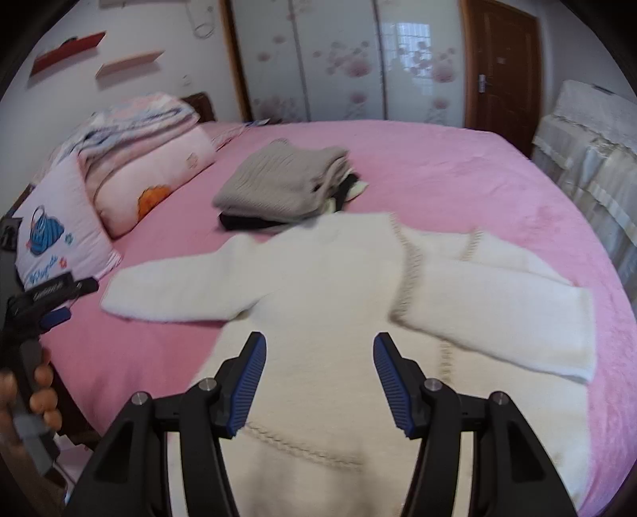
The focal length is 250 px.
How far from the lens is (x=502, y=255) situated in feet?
1.11

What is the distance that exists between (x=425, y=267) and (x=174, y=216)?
679 millimetres

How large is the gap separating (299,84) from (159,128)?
1.64m

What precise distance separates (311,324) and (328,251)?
0.444ft

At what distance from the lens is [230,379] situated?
8.0 centimetres

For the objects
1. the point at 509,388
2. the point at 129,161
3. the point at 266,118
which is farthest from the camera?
the point at 266,118

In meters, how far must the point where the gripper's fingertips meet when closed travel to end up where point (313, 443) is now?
0.15

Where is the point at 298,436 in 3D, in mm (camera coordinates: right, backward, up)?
(-21, -206, -165)

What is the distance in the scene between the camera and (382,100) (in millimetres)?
1633

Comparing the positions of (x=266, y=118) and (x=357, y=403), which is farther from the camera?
(x=266, y=118)

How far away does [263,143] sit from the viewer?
1.10 m

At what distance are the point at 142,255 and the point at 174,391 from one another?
416 mm

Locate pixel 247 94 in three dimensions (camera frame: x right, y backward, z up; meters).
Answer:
(-0.723, -1.880, 1.792)

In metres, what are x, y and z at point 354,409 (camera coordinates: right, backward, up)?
(0.036, -0.221, -0.139)

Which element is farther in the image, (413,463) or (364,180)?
(364,180)

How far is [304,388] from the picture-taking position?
0.800ft

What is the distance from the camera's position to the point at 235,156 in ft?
3.31

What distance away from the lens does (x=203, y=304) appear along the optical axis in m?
0.34

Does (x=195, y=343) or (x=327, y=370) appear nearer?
(x=327, y=370)

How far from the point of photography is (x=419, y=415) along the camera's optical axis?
0.06 m

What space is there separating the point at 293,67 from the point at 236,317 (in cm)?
228.9

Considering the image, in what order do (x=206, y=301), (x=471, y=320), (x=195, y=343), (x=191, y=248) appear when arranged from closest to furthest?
(x=471, y=320)
(x=195, y=343)
(x=206, y=301)
(x=191, y=248)

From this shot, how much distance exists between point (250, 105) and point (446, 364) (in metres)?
2.65

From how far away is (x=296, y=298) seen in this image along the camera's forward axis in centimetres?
33.1

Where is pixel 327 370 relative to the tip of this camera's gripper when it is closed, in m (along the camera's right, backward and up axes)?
(0.008, -0.128, -0.072)

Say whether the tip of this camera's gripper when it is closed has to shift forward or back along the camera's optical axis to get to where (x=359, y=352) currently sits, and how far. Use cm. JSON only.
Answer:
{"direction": "forward", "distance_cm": 13.8}

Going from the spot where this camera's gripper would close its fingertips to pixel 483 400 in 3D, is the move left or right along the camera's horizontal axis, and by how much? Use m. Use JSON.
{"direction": "right", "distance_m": 0.060}
